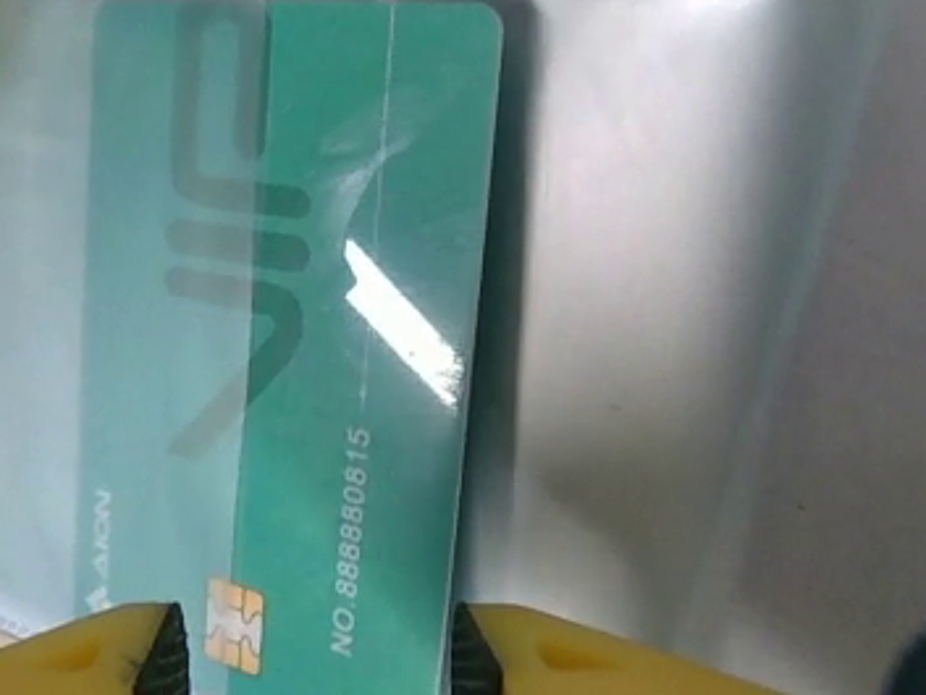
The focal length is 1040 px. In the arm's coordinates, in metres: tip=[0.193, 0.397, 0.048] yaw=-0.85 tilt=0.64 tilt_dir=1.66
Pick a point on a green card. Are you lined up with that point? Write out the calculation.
Green card: pixel (310, 413)
Where the gripper would land, going straight down: (433, 567)
Gap right in the image ~ -0.014 m
Gap up in the image ~ 0.015 m
Image right, in the arm's axes = (cos(yaw), sin(yaw)) = (cos(-0.85), sin(-0.85)) = (0.660, -0.751)
Image up, in the arm's axes = (-sin(yaw), cos(yaw)) = (0.751, 0.660)
Move = gap right * image right + gap up * image up = -0.014 * (0.660, -0.751) + 0.015 * (0.751, 0.660) = (0.002, 0.020) m
Target = tip + move = (0.193, 0.397) + (0.002, 0.020) = (0.195, 0.417) m
Length of the move = sqrt(0.002**2 + 0.020**2) = 0.02010 m
Lined up (within 0.02 m)? 0.02010 >= 0.02, so no
